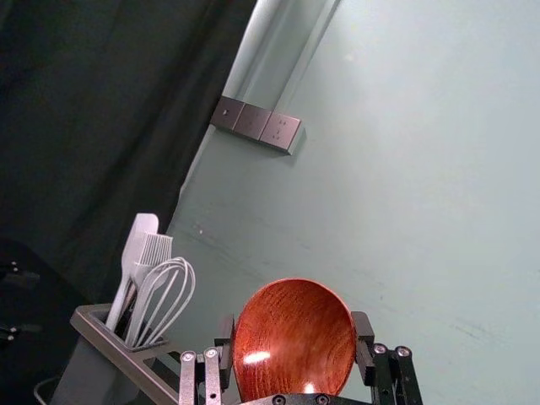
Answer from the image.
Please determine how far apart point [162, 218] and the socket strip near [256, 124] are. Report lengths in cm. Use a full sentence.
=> Point [162, 218] and the socket strip near [256, 124] are 37.2 cm apart.
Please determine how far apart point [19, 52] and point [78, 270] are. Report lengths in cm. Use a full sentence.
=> Point [19, 52] and point [78, 270] are 53.1 cm apart.
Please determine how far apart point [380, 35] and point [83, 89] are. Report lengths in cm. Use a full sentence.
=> Point [380, 35] and point [83, 89] are 72.7 cm apart.
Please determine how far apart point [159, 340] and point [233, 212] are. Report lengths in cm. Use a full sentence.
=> Point [159, 340] and point [233, 212] are 60.1 cm apart.
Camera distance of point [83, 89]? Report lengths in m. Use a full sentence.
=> From the lens, point [83, 89] is about 0.733 m away.
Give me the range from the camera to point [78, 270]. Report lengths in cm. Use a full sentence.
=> Along the camera's viewing axis, point [78, 270] is 88.0 cm out.
